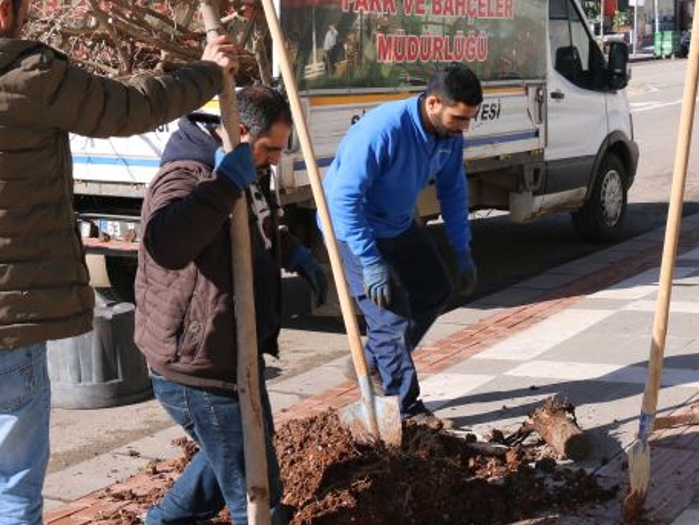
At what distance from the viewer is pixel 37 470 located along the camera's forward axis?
374 centimetres

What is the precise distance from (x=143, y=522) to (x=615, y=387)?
2.82 meters

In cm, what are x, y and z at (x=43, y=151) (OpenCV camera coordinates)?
(-80, -29, 357)

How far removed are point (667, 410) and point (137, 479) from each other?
8.08 feet

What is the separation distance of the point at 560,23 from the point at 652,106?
48.5 feet

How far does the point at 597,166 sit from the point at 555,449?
5987mm

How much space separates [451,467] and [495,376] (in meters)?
2.08

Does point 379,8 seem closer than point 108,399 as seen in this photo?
No

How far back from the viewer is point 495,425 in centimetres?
627

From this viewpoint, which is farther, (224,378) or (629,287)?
(629,287)

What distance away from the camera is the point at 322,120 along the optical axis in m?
8.33

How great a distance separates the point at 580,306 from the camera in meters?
8.92

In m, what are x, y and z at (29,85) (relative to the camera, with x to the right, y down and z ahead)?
(-0.81, -0.45, 3.46)

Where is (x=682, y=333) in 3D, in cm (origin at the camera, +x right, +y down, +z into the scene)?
(200, 43, 793)

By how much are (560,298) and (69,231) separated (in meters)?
6.01

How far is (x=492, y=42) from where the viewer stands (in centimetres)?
1000

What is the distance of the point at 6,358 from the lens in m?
3.60

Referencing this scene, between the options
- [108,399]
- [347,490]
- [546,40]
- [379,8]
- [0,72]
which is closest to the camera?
[0,72]

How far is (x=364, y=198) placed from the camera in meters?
5.98

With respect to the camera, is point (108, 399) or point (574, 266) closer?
point (108, 399)

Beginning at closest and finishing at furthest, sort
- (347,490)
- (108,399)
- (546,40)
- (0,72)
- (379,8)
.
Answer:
(0,72), (347,490), (108,399), (379,8), (546,40)

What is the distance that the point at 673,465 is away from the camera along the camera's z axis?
5459 mm

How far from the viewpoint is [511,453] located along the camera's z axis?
5492 mm
